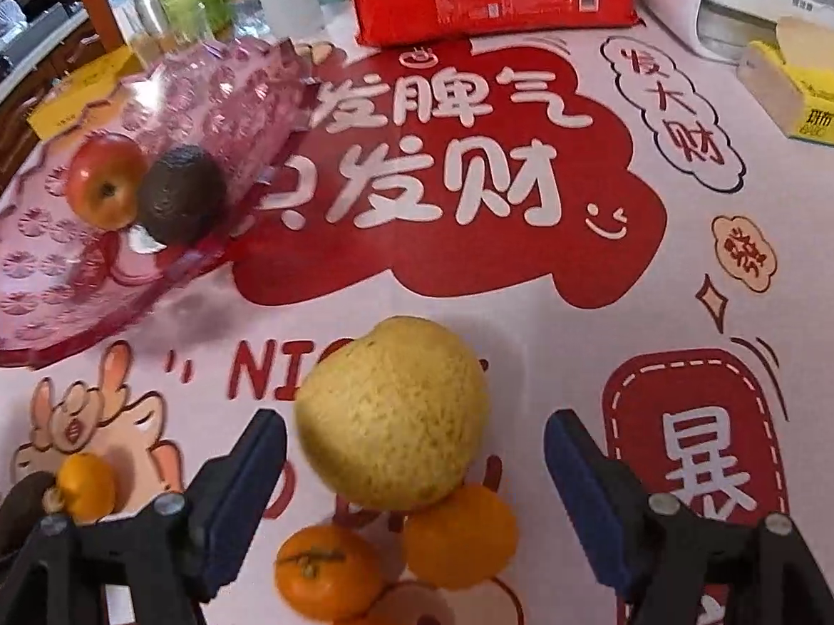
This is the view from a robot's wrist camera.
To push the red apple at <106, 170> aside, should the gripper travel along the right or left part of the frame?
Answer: left
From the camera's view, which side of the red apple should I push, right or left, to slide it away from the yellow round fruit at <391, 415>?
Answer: right
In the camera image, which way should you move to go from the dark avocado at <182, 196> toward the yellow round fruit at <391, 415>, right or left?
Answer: right
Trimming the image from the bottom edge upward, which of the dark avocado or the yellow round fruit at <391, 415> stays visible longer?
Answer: the dark avocado
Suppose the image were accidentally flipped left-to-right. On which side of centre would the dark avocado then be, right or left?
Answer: right
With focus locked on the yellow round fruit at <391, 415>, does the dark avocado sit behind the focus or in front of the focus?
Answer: behind the focus
